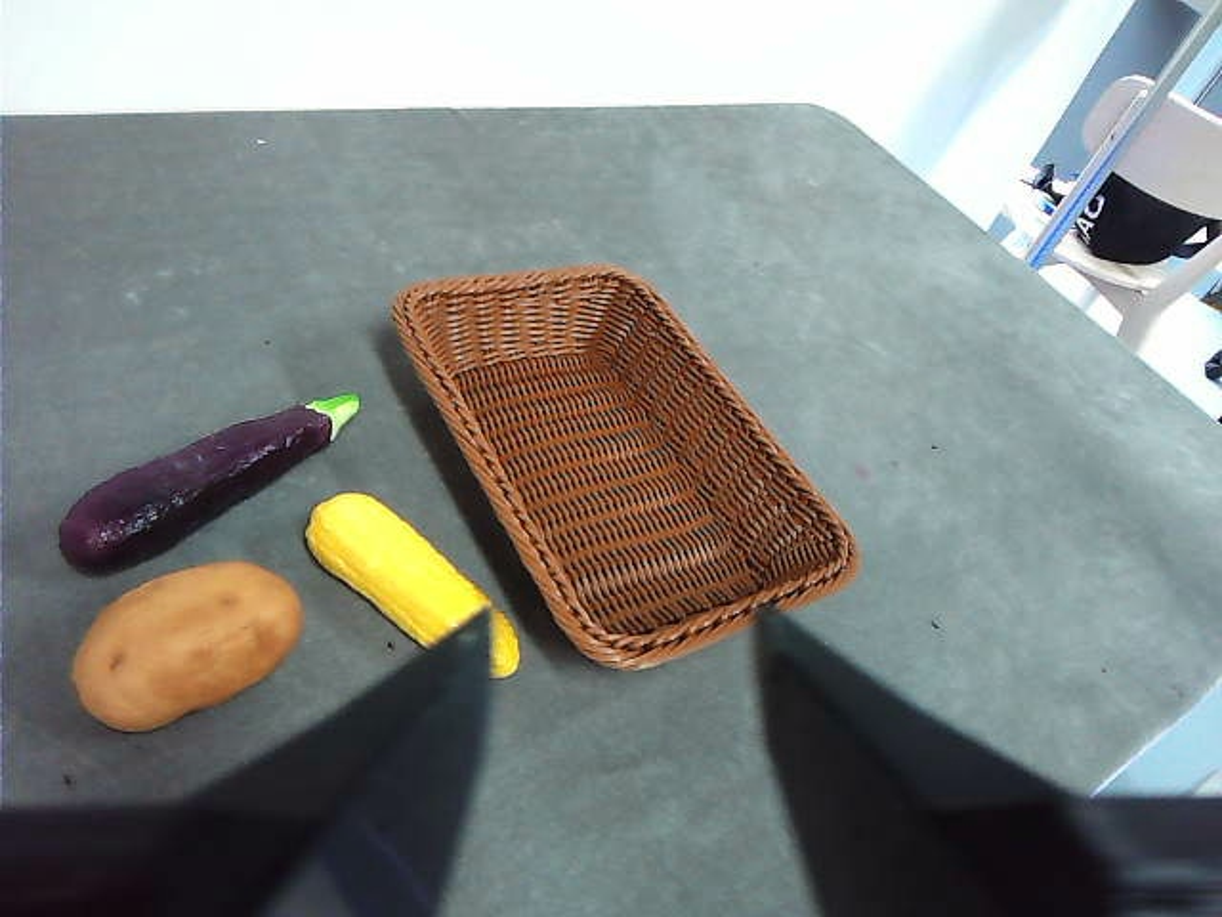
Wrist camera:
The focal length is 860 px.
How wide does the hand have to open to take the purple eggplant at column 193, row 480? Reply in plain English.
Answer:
For the purple eggplant at column 193, row 480, the width is 4 centimeters.
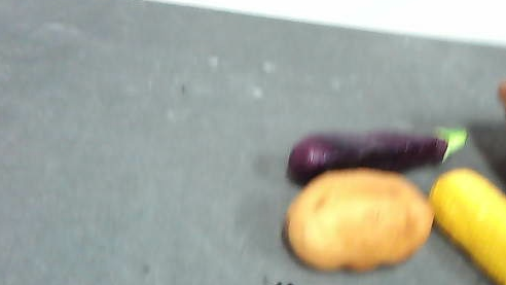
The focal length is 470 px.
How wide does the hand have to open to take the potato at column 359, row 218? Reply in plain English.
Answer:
For the potato at column 359, row 218, the width is 7 centimeters.
